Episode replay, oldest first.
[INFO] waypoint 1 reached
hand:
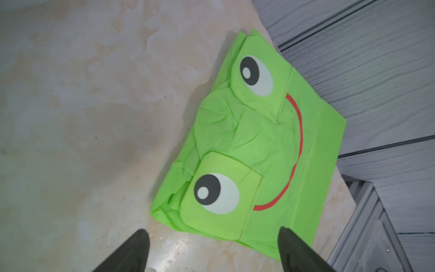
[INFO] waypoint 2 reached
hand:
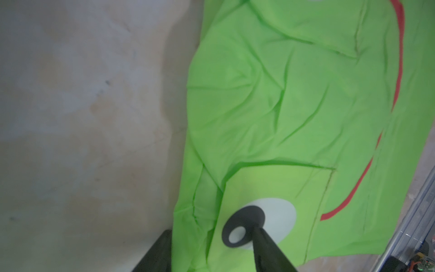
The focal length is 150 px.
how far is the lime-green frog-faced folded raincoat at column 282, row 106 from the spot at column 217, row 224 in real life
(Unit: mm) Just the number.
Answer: 69
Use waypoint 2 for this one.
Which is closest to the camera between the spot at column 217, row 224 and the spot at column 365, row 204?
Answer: spot at column 217, row 224
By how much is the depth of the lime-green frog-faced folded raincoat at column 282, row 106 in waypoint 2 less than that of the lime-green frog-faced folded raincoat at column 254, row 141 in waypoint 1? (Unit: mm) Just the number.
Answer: 101
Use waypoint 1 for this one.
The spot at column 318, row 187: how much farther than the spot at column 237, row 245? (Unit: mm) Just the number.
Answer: 40
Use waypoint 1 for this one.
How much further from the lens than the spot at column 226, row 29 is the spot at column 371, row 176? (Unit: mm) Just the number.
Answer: 123
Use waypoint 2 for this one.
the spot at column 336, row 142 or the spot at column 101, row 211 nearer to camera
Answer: spot at column 101, row 211
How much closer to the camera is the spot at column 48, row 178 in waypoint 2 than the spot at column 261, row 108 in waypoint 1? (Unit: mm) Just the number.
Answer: 120
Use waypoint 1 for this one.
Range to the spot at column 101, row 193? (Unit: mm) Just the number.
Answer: 139
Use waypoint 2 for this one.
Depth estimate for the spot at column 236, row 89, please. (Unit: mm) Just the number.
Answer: 73
